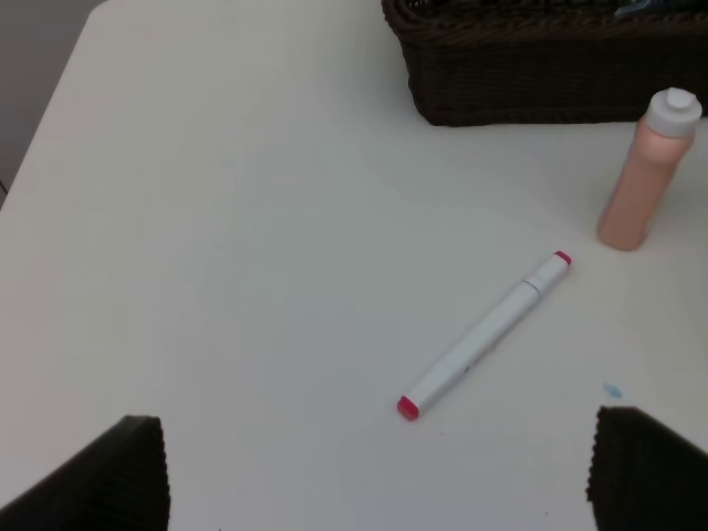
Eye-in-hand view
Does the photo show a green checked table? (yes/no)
No.

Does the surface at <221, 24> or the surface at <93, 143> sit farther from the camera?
The surface at <221, 24>, I'd say.

